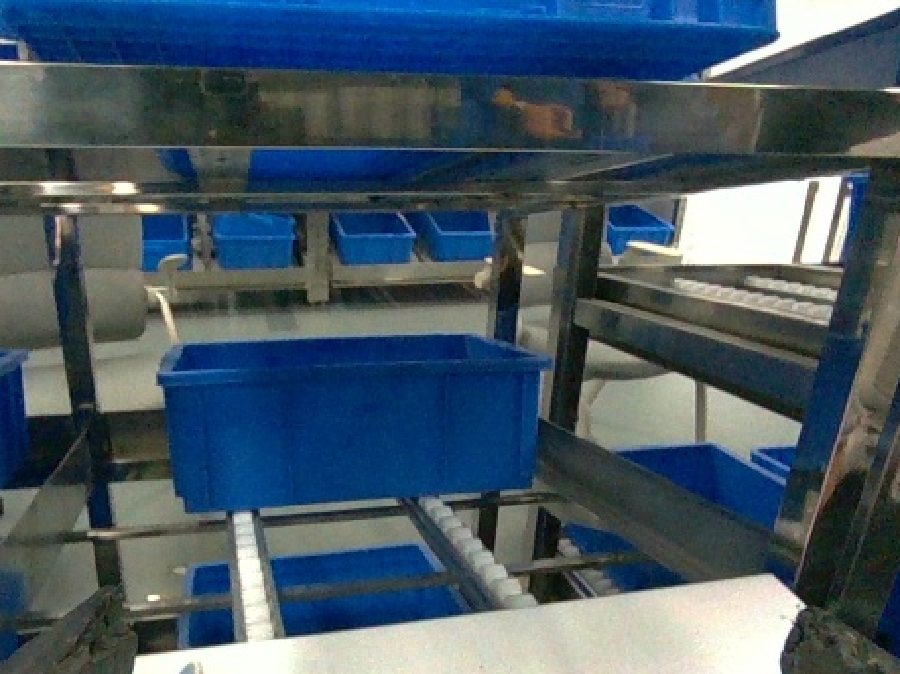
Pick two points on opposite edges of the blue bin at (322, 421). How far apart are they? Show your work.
True size ≈ 42.6 cm
Edges: (170, 428), (536, 412)
Size in the image = √((536 - 170)² + (428 - 412)²) = 366 px
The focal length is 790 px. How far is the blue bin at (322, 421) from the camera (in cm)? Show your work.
Depth = focal length · true size / size in the image = 790 · 42.6 / 366 = 92.0 cm
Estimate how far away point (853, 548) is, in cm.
62.6
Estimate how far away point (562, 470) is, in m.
1.053
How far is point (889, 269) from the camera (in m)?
0.530
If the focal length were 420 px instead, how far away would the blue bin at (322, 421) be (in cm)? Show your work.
Depth = focal length · true size / size in the image = 420 · 42.6 / 366 = 48.9 cm
